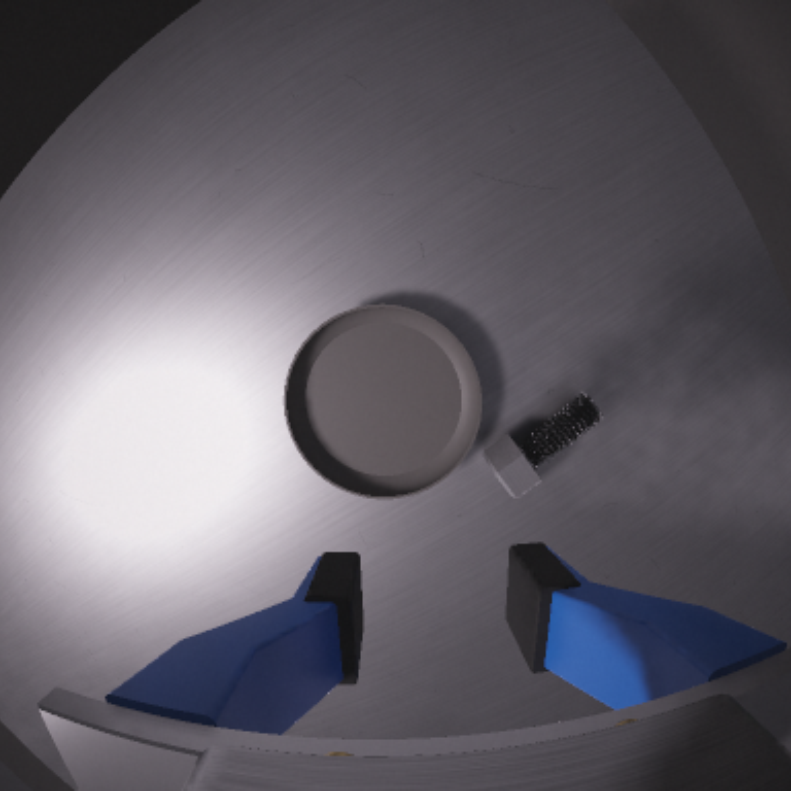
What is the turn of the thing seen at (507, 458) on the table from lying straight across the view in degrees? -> around 38 deg
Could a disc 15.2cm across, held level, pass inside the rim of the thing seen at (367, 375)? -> nope
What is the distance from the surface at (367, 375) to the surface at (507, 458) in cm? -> around 7.0cm
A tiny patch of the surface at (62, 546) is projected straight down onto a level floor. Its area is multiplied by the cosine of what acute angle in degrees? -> around 0 deg
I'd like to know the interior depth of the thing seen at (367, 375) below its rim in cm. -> around 1.0cm
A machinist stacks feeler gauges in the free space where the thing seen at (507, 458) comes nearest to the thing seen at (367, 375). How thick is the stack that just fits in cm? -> around 0.6cm
